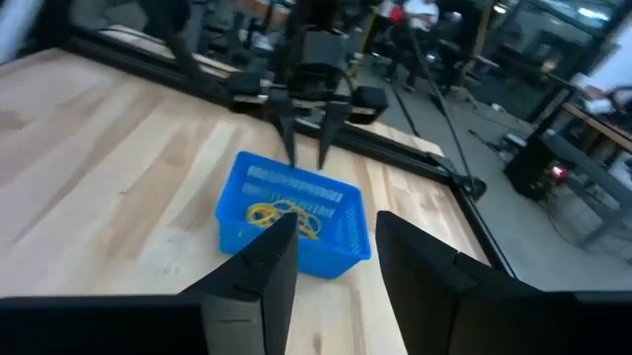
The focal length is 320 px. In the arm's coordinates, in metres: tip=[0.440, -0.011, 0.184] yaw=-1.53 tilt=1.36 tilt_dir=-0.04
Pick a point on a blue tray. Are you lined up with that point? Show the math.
Blue tray: pixel (324, 258)
Spot straight below the gripper: below the image
Gap right in the image ≈ 0.055 m
Gap up in the image ≈ 0.136 m
Image right, in the arm's axes = (cos(yaw), sin(yaw)) = (cos(-1.53), sin(-1.53)) = (0.041, -0.999)
Image up, in the arm's axes = (-sin(yaw), cos(yaw)) = (0.999, 0.041)
Move = gap right × image right + gap up × image up = 0.055 × (0.041, -0.999) + 0.136 × (0.999, 0.041) = (0.138, -0.049) m
New position = tip + move = (0.440, -0.011) + (0.138, -0.049) = (0.578, -0.060) m
Distance to move = √(0.138² + (-0.049)²) = 0.146 m
Lined up (within 0.02 m)? 0.146 ≥ 0.02, so no
